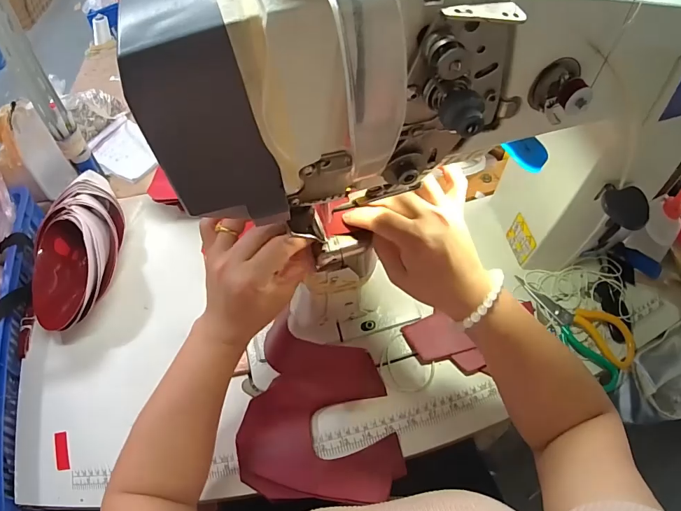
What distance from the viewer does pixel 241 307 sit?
0.33 m

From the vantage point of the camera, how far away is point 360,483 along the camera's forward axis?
0.39 meters

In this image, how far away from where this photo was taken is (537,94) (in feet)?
0.69

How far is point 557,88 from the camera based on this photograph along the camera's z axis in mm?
200

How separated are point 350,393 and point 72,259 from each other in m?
0.47

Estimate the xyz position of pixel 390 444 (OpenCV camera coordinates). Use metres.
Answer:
(0.059, 0.198, 0.421)

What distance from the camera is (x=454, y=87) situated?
188 mm

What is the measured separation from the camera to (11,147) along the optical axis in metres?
0.56

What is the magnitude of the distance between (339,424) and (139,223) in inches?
17.16

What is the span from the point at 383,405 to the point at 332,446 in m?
0.07

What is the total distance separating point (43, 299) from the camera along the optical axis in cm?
52.1

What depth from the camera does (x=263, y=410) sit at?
17.41 inches

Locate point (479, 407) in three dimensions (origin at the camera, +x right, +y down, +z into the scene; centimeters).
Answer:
(16.2, 17.1, 45.1)

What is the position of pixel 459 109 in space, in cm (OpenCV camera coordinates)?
(5.5, -6.3, 18.0)

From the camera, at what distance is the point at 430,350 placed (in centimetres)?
49.0
